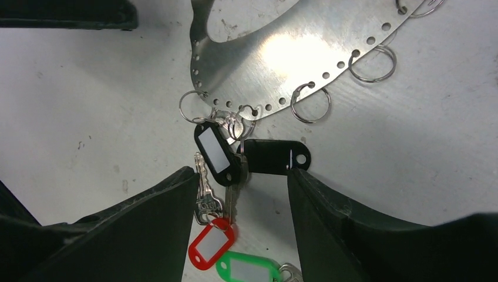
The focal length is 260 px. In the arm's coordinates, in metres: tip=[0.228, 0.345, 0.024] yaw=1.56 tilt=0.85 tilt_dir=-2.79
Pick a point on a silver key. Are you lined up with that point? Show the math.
Silver key: pixel (208, 204)
Going straight down, the gripper lands at: (254, 165)
Gap right in the image ≈ -0.035 m
Gap up in the image ≈ -0.030 m
Image right, in the arm's axes = (cos(yaw), sin(yaw)) = (cos(1.56), sin(1.56)) = (0.011, 1.000)
Image up, in the arm's axes = (-sin(yaw), cos(yaw)) = (-1.000, 0.011)
Move = gap right × image right + gap up × image up = -0.035 × (0.011, 1.000) + (-0.030) × (-1.000, 0.011) = (0.030, -0.035) m
Goal = tip + move = (0.228, 0.345) + (0.030, -0.035) = (0.258, 0.310) m
Length of the move = √(0.030² + (-0.035)²) = 0.046 m
Lined up (within 0.02 m)? 0.046 ≥ 0.02, so no
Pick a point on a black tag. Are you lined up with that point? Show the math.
Black tag: pixel (222, 161)
Going straight down, the gripper lands at: (254, 165)
Gap right in the image ≈ -0.022 m
Gap up in the image ≈ 0.002 m
Image right, in the arm's axes = (cos(yaw), sin(yaw)) = (cos(1.56), sin(1.56)) = (0.011, 1.000)
Image up, in the arm's axes = (-sin(yaw), cos(yaw)) = (-1.000, 0.011)
Move = gap right × image right + gap up × image up = -0.022 × (0.011, 1.000) + 0.002 × (-1.000, 0.011) = (-0.002, -0.022) m
Goal = tip + move = (0.228, 0.345) + (-0.002, -0.022) = (0.226, 0.323) m
Length of the move = √((-0.002)² + (-0.022)²) = 0.022 m
Lined up (within 0.02 m)? 0.022 ≥ 0.02, so no
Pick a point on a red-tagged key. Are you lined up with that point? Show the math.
Red-tagged key: pixel (213, 242)
Going straight down, the gripper lands at: (254, 165)
Gap right in the image ≈ -0.031 m
Gap up in the image ≈ -0.058 m
Image right, in the arm's axes = (cos(yaw), sin(yaw)) = (cos(1.56), sin(1.56)) = (0.011, 1.000)
Image up, in the arm's axes = (-sin(yaw), cos(yaw)) = (-1.000, 0.011)
Move = gap right × image right + gap up × image up = -0.031 × (0.011, 1.000) + (-0.058) × (-1.000, 0.011) = (0.058, -0.032) m
Goal = tip + move = (0.228, 0.345) + (0.058, -0.032) = (0.286, 0.313) m
Length of the move = √(0.058² + (-0.032)²) = 0.066 m
Lined up (within 0.02 m)? 0.066 ≥ 0.02, so no
